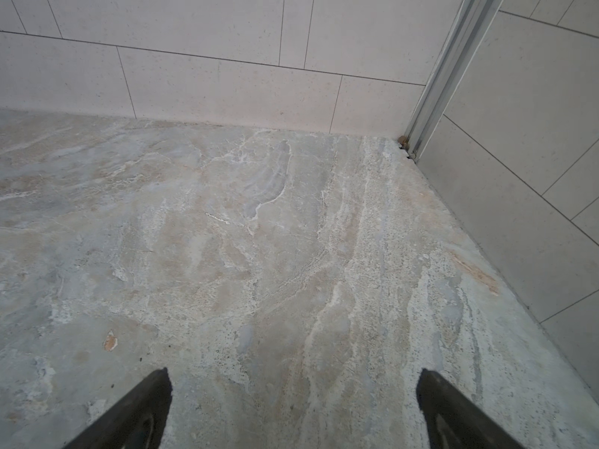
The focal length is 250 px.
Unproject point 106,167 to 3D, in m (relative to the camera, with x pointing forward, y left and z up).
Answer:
(0.280, 0.216, 0.059)

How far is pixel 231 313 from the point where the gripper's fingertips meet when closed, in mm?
106

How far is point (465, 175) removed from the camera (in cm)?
38.1

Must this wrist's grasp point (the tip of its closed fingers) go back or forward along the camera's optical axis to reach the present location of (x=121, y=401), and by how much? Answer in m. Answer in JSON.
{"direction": "back", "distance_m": 0.018}

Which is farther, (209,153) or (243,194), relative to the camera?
(209,153)

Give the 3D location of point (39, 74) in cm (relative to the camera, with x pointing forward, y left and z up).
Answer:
(34.0, 34.7, 18.8)

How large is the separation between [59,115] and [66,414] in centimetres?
36.8

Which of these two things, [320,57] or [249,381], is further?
[320,57]

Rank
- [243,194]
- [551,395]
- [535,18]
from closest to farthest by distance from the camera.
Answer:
[551,395] < [243,194] < [535,18]

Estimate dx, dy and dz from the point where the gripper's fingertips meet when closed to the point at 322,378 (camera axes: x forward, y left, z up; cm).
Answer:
(7.4, -1.9, -4.0)

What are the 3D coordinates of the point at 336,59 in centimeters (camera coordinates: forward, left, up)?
(38.0, -5.1, 22.0)

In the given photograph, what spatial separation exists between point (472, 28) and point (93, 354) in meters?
0.530

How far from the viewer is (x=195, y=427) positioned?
134mm

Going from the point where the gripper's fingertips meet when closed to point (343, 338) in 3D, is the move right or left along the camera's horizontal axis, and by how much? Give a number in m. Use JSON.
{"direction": "right", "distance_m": 0.037}

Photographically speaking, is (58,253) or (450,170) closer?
(58,253)

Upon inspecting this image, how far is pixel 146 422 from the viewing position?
73 millimetres

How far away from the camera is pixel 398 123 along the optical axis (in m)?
0.456

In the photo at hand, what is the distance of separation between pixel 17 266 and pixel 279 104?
351 mm

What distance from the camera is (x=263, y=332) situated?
7.04 inches

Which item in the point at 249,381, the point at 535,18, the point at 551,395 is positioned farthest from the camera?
the point at 535,18

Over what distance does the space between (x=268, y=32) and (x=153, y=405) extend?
0.399 m

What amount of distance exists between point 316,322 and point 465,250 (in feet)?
0.626

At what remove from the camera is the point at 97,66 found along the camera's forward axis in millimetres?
344

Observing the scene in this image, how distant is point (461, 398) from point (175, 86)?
0.441 m

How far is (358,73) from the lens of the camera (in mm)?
396

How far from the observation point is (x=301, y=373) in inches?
6.47

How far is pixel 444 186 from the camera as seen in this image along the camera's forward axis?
1.368 ft
